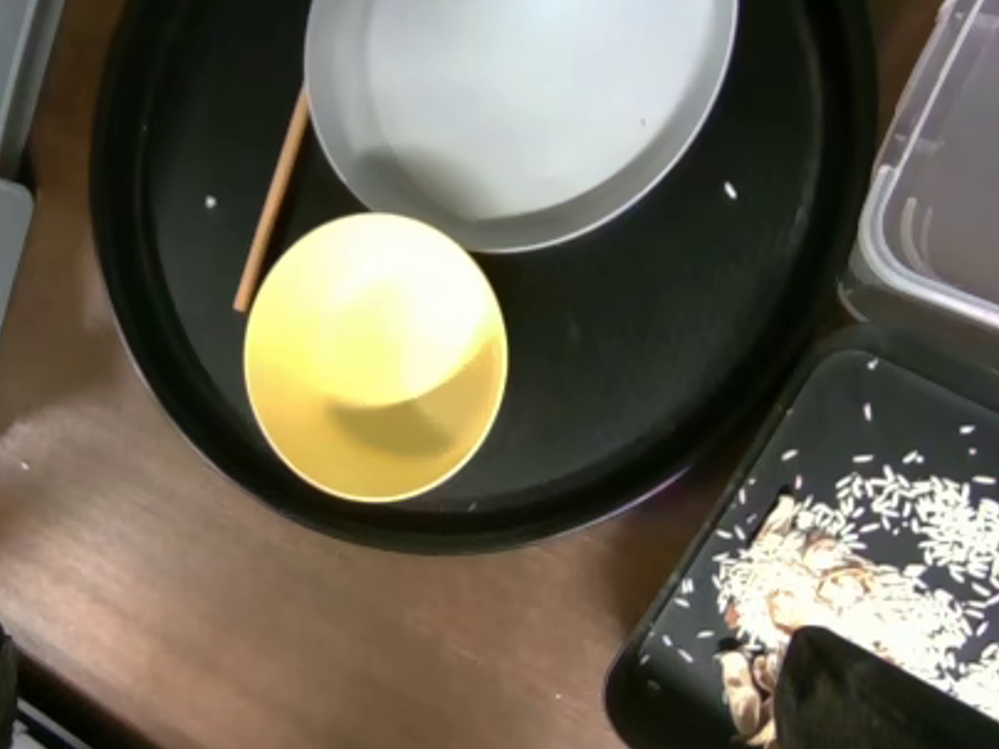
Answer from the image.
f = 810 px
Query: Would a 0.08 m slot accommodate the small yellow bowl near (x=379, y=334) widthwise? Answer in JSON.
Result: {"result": false}
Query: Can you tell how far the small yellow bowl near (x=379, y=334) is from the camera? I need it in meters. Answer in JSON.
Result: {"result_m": 0.38}
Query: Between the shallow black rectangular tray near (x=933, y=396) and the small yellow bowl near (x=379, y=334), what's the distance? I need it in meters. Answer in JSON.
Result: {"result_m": 0.23}
